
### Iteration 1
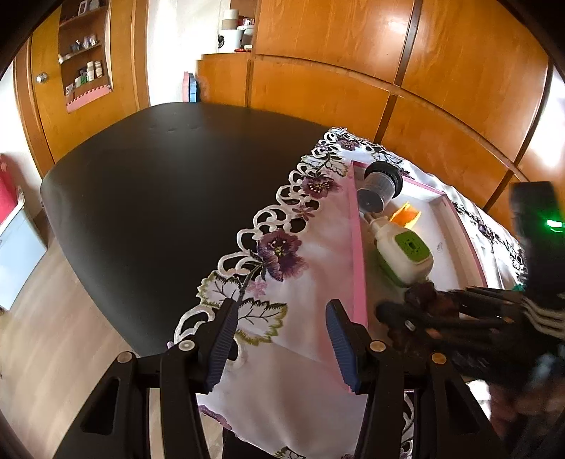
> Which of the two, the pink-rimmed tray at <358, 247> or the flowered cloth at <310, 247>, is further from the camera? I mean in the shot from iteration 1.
flowered cloth

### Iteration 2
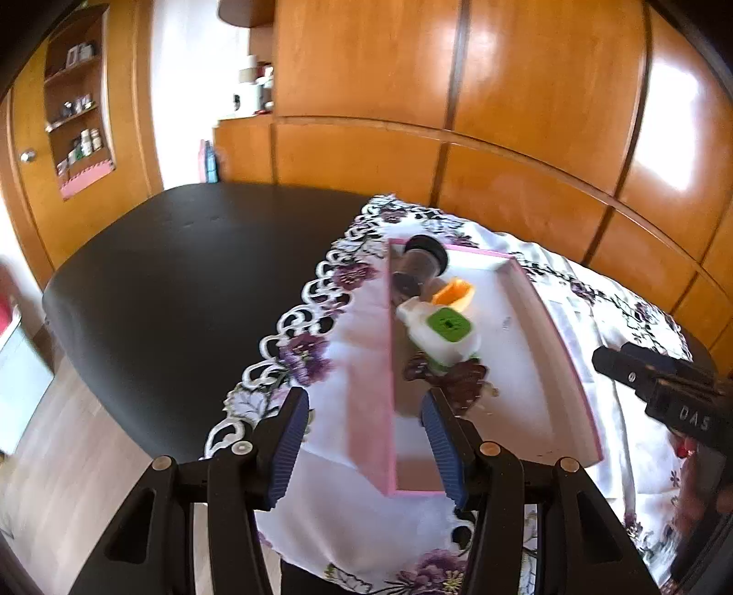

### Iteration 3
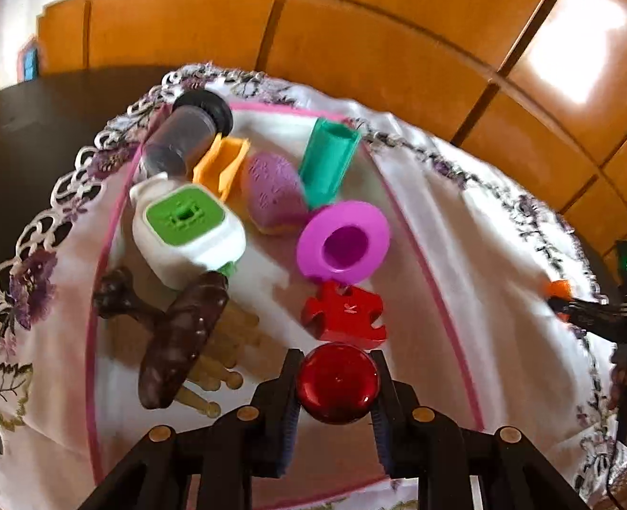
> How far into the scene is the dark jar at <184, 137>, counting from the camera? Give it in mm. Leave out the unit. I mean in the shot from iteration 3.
178
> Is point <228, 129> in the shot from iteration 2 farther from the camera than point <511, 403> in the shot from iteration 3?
Yes.

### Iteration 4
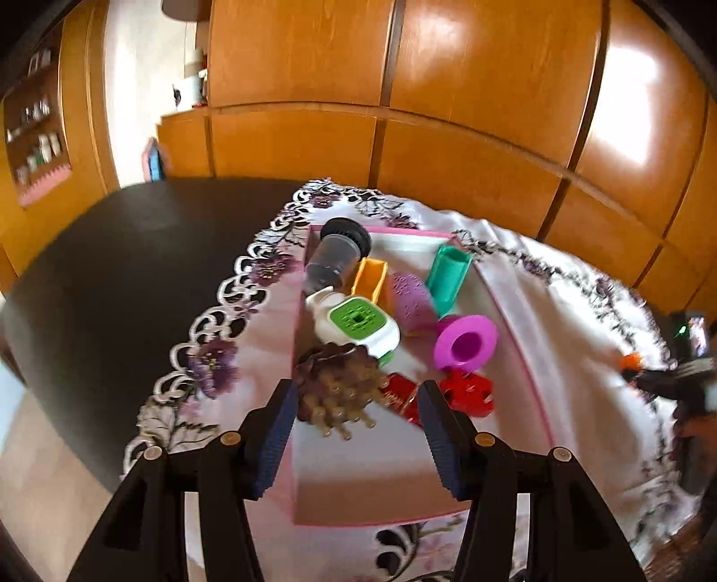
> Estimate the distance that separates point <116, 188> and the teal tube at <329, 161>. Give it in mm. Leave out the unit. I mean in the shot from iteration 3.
167
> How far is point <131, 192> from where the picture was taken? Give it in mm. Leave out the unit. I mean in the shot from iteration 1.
258

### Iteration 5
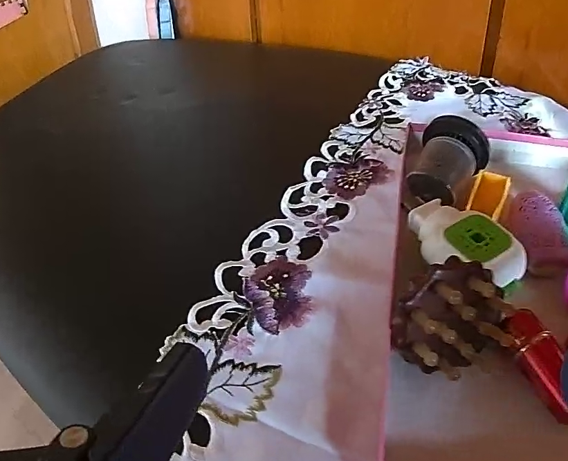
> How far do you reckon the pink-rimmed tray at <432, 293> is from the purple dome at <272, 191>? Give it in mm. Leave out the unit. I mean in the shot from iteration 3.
119
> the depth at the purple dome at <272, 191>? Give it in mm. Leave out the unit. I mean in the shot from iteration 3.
183
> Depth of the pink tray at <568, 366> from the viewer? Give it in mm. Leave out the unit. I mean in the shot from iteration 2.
227
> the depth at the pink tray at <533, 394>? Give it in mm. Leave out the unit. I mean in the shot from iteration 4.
183
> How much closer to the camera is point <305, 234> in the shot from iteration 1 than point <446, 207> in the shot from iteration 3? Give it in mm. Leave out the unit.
64
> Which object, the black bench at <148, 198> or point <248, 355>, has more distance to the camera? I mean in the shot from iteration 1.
black bench at <148, 198>
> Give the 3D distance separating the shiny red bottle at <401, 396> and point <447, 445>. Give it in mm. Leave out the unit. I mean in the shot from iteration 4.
105
